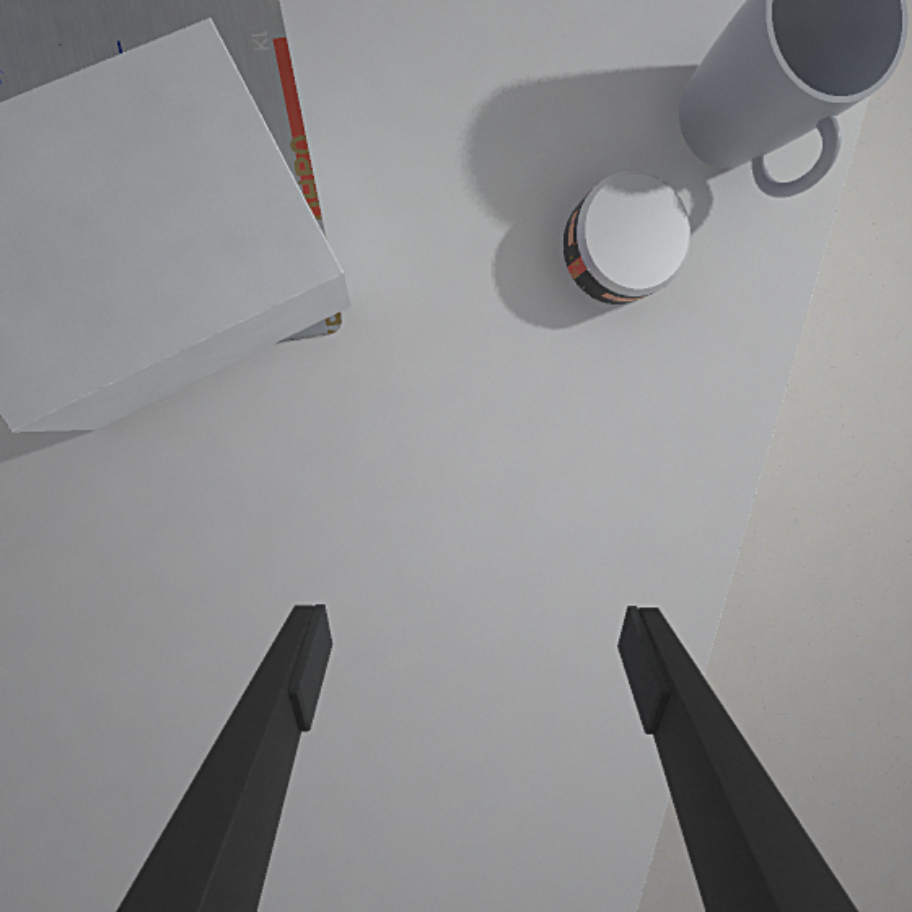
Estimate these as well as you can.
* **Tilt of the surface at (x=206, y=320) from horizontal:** 0 deg
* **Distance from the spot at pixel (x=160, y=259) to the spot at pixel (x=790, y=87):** 36.7 cm
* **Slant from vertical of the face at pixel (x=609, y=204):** 90 deg
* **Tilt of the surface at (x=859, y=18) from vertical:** 2 deg
